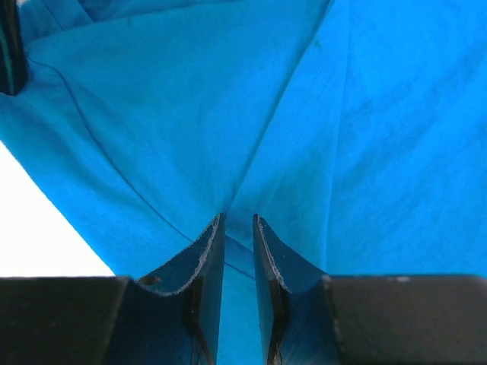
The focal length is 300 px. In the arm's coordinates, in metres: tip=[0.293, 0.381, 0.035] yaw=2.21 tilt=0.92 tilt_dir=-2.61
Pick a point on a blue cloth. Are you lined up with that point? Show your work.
Blue cloth: pixel (189, 99)
Going straight down, the gripper lands at: (235, 223)
Gap right in the image ≈ -0.025 m
Gap up in the image ≈ 0.066 m
Image right, in the arm's axes = (cos(yaw), sin(yaw)) = (cos(2.21), sin(2.21)) = (-0.597, 0.803)
Image up, in the arm's axes = (-sin(yaw), cos(yaw)) = (-0.803, -0.597)
Move = gap right · image right + gap up · image up = -0.025 · (-0.597, 0.803) + 0.066 · (-0.803, -0.597) = (-0.038, -0.059) m
Target = tip + move = (0.293, 0.381) + (-0.038, -0.059) = (0.255, 0.322) m
Length of the move = √((-0.038)² + (-0.059)²) = 0.070 m
Lined up (within 0.02 m)? 0.070 ≥ 0.02, so no
